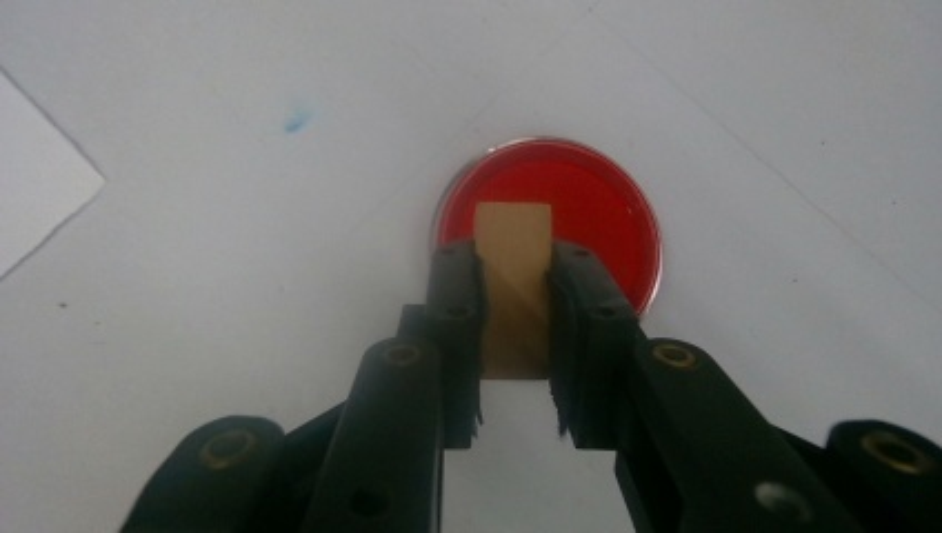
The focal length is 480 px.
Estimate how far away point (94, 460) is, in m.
0.157
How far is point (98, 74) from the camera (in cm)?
18.0
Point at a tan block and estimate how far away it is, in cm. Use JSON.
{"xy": [512, 280], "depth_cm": 10.1}
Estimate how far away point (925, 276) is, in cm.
18.7
